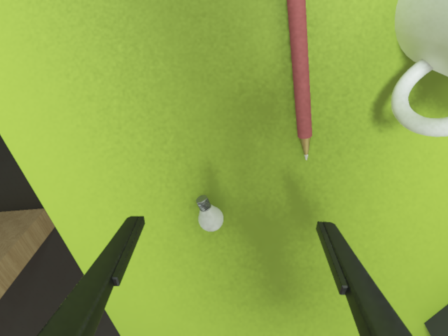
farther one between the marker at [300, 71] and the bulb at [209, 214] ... the bulb
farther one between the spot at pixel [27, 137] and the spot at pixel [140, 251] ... the spot at pixel [140, 251]
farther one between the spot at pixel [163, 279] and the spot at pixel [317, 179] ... the spot at pixel [163, 279]
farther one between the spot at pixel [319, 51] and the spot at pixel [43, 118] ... the spot at pixel [43, 118]
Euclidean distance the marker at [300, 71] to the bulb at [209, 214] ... 15.3 cm
